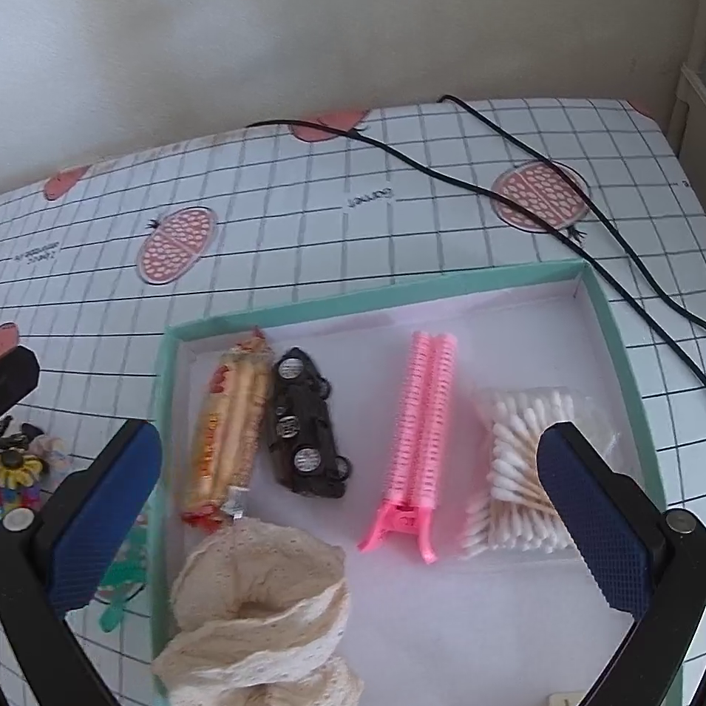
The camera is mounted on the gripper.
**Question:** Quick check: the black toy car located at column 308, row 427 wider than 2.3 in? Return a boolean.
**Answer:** False

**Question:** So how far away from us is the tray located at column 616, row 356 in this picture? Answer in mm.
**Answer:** 185 mm

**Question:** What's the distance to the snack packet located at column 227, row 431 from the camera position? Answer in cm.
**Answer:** 19.3 cm

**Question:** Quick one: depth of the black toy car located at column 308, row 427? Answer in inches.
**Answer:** 7.6 in

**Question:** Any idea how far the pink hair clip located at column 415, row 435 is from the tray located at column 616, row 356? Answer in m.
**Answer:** 0.102 m

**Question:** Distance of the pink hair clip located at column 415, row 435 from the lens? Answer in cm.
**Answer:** 18.8 cm

